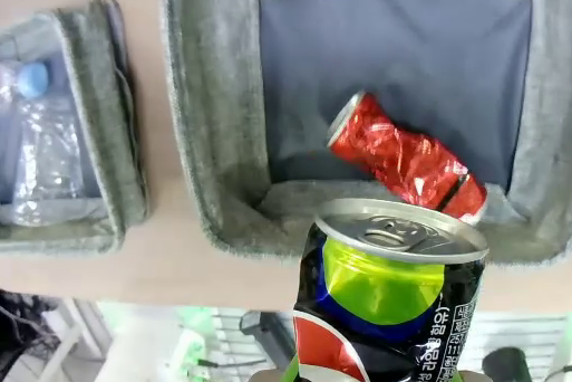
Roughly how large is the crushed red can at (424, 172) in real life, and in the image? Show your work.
Physical size ≈ 13.7 cm
Edges: (339, 114), (482, 212)
Size in the image = √((482 - 339)² + (212 - 114)²) = 173 px
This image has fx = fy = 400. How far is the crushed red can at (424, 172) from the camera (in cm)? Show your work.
Distance = focal length × physical size / size in the image = 400 × 13.7 / 173 = 31.7 cm
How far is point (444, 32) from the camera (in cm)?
28.7
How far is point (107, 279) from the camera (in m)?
0.402
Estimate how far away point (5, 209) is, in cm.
32.8
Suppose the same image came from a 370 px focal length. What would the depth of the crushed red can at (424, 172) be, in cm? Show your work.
Distance = focal length × physical size / size in the image = 370 × 13.7 / 173 = 29.3 cm
